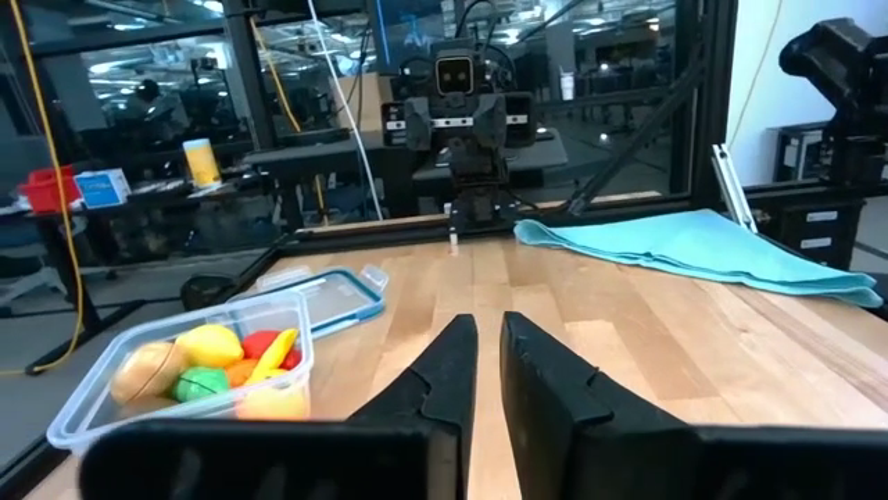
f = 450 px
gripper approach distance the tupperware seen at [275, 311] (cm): 31
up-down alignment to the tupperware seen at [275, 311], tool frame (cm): down by 15
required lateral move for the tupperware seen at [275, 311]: left
